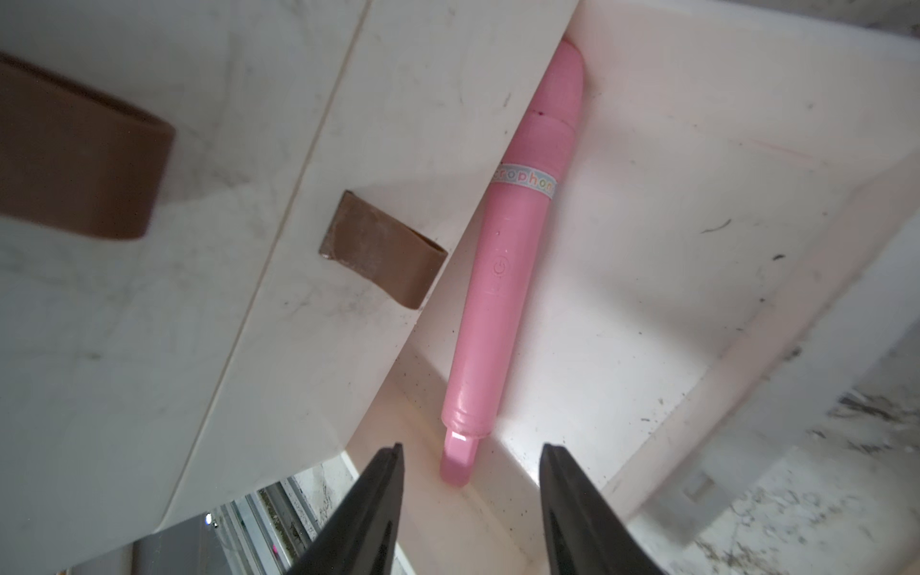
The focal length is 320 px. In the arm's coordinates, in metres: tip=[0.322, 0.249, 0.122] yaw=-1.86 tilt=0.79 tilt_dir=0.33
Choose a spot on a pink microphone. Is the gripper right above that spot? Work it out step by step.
Pink microphone: at (534, 162)
Spot straight below the gripper: (559, 404)
Offset right in the picture: about 0.005 m (measured parallel to the ground, though from here the point appears left of the landing spot)
Offset up in the picture: about 0.117 m
Picture right, in the arm's axes = (cos(yaw), sin(yaw)) = (cos(-1.86), sin(-1.86)) = (-0.285, -0.958)
Picture up, in the arm's axes = (-sin(yaw), cos(yaw)) = (0.958, -0.285)
Move = offset right * picture right + offset up * picture up = 0.005 * (-0.285, -0.958) + 0.117 * (0.958, -0.285) = (0.111, -0.038) m
New position = tip + move = (0.322, 0.249) + (0.111, -0.038) = (0.433, 0.211) m
Length of the move = sqrt(0.111^2 + (-0.038)^2) = 0.117 m
Lined up (within 0.02 m)? 0.117 >= 0.02, so no
